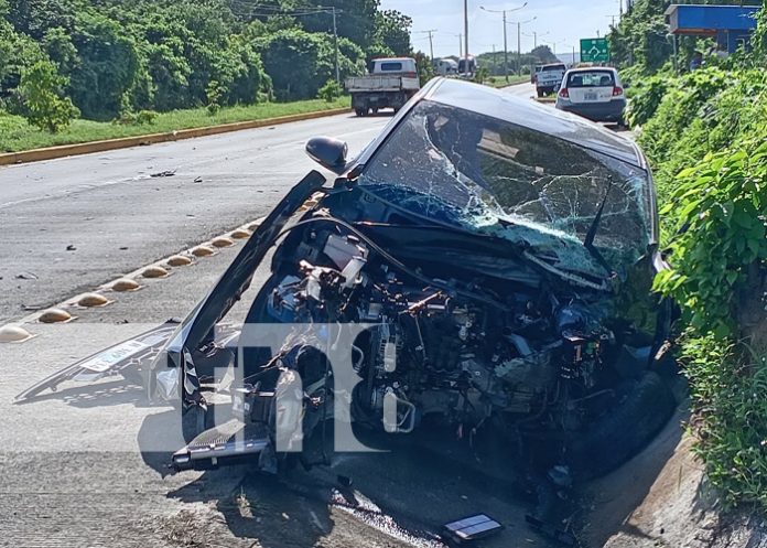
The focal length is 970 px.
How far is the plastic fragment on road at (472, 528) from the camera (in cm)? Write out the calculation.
Edges: (447, 536), (499, 522)
Actual size ≈ 22.5 cm
Size in pixels = √((499 − 447)² + (536 − 522)²) = 54 px
Depth = focal length × actual size ÷ size in pixels = 970 × 22.5 ÷ 54 = 404.2 cm
